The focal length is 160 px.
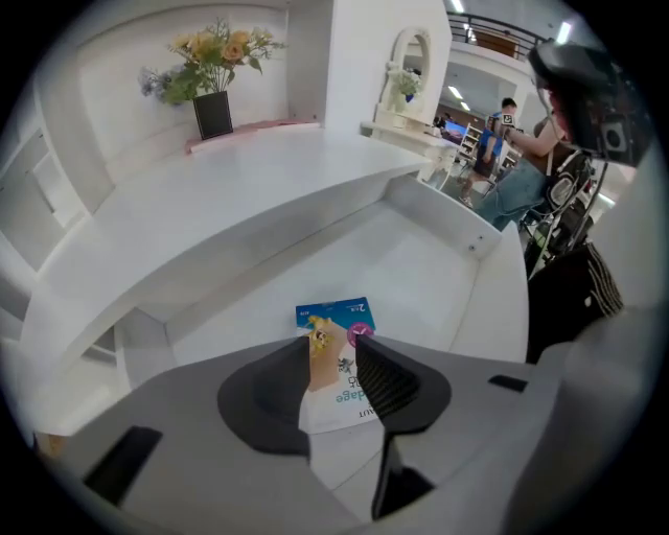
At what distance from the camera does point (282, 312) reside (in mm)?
197

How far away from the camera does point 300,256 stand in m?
0.26

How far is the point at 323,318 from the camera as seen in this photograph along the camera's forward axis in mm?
179

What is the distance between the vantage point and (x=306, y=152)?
0.787ft

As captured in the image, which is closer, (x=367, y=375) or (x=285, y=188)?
(x=367, y=375)

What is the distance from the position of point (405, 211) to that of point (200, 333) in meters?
0.47

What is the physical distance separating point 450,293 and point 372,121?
1.16 metres

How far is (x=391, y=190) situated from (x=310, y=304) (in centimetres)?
34.7

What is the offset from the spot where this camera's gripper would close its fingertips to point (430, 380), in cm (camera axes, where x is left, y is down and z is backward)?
(-2.8, -1.0, 6.5)

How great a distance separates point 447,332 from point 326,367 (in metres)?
0.18

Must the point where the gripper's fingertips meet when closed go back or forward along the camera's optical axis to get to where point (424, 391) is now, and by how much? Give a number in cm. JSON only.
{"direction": "back", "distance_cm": 6.8}

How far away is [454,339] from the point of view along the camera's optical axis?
0.604 ft

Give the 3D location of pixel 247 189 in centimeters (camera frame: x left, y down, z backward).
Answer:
(9.2, -8.2, -14.9)

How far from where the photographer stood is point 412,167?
0.831 ft

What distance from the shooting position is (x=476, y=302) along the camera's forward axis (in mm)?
218

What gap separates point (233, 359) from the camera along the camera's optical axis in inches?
2.37

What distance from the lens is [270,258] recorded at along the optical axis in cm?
24.9

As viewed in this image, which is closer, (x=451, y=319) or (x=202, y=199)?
(x=202, y=199)

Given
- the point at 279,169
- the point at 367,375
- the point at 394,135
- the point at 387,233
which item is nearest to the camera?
the point at 367,375

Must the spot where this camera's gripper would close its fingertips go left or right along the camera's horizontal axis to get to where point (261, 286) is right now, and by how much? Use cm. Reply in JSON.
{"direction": "left", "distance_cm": 11.1}

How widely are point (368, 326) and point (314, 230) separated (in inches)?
7.58

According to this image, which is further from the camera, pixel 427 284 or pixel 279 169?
pixel 427 284

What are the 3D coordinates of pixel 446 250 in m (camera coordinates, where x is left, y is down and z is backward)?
(-0.245, -0.031, -0.294)

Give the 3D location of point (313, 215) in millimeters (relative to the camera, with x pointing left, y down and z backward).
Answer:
(33, -83, -257)

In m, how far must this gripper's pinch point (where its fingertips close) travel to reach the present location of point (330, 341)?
0.06

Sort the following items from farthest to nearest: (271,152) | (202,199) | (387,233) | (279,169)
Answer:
(387,233), (271,152), (279,169), (202,199)

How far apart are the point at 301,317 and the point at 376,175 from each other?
21.5 cm
